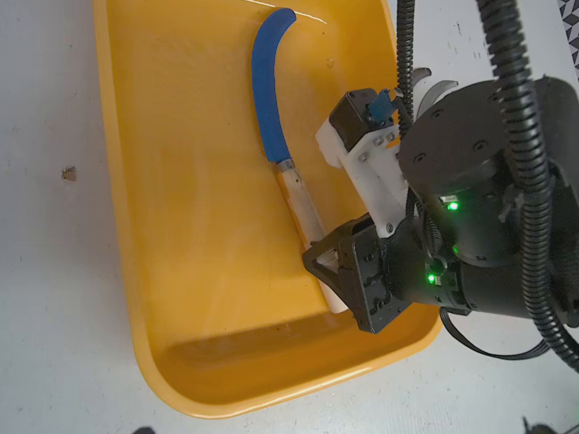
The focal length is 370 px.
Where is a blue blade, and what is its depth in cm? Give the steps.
Pixel: (278, 22)
Edge pixels: (268, 160), (274, 11)
Span in the image = sqrt((274 - 268)^2 + (160 - 11)^2) = 149 px
True span: about 14.6 cm
Distance = focal length * true span / span in the image = 370 * 14.6 / 149 = 36.3 cm
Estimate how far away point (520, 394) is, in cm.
44.6
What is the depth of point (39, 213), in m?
0.255
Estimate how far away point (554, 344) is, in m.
0.145
